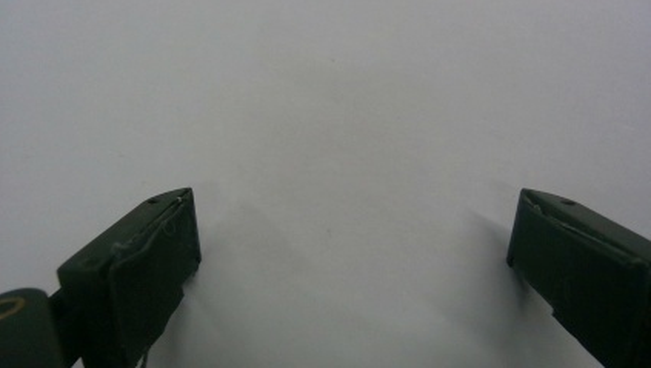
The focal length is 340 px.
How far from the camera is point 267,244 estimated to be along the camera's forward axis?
10.2 centimetres

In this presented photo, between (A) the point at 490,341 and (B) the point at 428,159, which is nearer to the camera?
(A) the point at 490,341

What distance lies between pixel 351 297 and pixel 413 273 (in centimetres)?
1.9

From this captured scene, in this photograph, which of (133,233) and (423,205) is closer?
(133,233)

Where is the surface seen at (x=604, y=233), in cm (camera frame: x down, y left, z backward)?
(0.9, -5.3, -6.3)

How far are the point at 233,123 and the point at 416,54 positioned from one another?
0.260ft

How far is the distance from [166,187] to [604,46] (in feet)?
0.596

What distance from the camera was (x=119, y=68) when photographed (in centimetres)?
13.4

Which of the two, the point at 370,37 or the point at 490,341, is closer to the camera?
the point at 490,341

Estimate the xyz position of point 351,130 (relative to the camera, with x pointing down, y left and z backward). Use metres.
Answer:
(-0.019, -0.009, -0.120)

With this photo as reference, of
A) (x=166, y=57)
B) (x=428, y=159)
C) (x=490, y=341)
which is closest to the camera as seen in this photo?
(x=490, y=341)

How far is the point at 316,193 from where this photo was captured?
0.109 m

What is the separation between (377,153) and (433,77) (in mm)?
43

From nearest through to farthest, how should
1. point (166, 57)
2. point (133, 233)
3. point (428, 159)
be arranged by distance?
point (133, 233) → point (428, 159) → point (166, 57)

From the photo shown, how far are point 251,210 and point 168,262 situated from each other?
3.7 centimetres

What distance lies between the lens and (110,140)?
0.118 m

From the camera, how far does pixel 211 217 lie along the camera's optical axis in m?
0.105

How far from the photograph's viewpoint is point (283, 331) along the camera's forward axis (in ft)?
0.298

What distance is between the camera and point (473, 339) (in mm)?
90

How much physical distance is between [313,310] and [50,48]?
0.153 m

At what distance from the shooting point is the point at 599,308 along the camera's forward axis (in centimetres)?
6.2

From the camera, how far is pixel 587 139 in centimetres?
11.9

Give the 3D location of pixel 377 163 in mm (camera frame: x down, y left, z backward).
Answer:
(-7, -18, -114)
